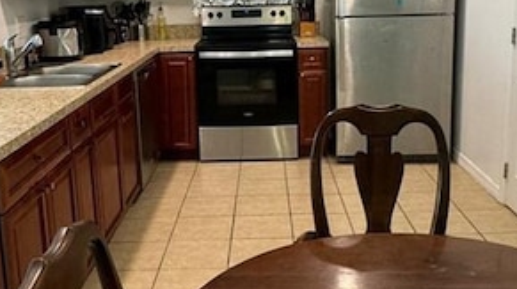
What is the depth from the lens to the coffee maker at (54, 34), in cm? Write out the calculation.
Opposite edges: (32, 33), (80, 33)
Real size across the view ≈ 29.3 cm
Size in pixels = 80 - 32 = 48 px
Focal length ≈ 600 px
Depth = focal length × real size / size in pixels = 600 × 29.3 / 48 = 366.2 cm
